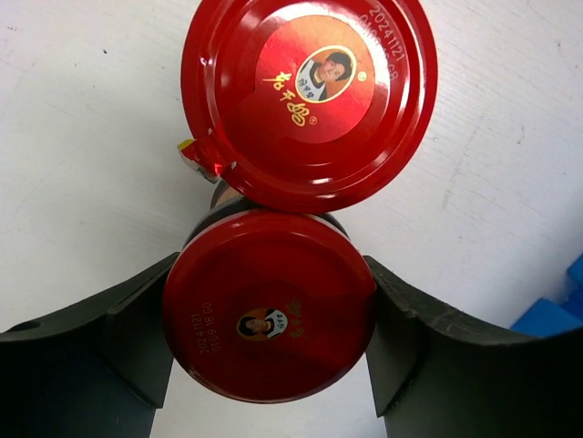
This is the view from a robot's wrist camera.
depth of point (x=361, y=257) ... 10.9 centimetres.
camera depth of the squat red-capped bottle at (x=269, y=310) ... 10.7 centimetres.
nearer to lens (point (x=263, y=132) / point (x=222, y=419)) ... Point (x=263, y=132).
